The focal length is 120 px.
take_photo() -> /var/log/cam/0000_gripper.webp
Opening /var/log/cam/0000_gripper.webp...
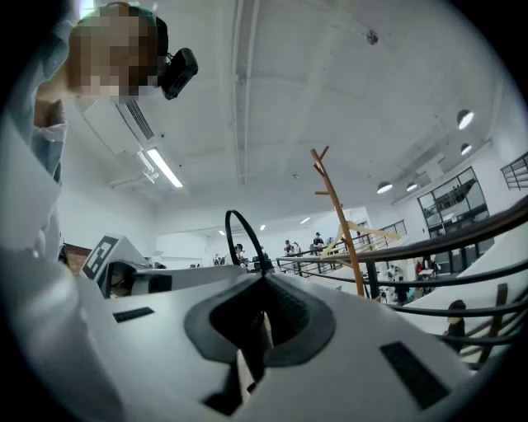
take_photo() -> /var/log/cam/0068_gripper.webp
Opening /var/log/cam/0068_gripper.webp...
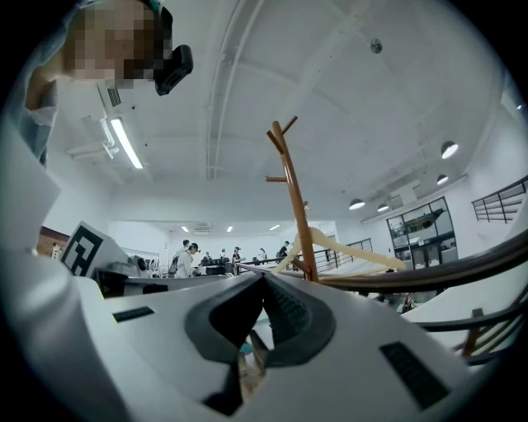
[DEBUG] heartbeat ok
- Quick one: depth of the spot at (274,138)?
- ~0.37 m
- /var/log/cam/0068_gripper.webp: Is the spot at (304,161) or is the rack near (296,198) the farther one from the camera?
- The spot at (304,161)
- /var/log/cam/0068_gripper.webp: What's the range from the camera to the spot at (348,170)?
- ~3.36 m
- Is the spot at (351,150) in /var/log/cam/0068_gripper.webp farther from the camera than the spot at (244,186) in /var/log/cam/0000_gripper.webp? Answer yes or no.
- No
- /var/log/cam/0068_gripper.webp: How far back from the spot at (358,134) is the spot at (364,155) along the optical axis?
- ~0.57 m
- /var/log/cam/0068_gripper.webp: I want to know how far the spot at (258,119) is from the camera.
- ~1.98 m
